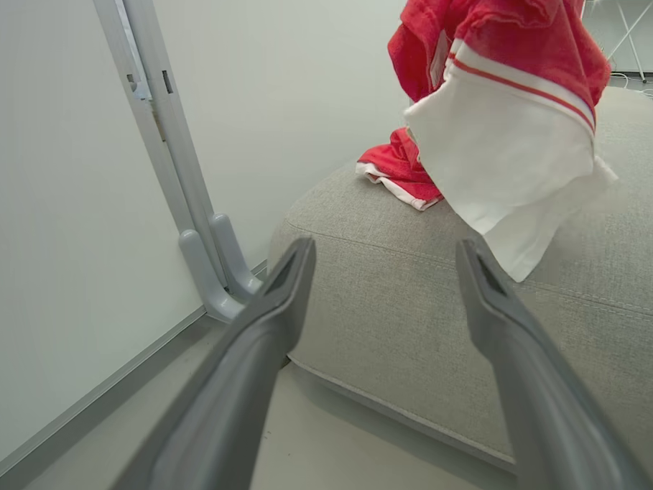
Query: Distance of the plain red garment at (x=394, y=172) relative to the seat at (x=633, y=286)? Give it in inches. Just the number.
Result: 10.1
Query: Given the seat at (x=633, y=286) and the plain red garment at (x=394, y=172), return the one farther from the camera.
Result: plain red garment
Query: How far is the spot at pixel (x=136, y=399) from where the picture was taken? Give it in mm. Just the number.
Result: 633
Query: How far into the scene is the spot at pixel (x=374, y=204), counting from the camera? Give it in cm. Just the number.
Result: 40.8
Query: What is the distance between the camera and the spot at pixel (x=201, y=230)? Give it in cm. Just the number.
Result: 66.9
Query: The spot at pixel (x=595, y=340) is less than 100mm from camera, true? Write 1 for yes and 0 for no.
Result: 0
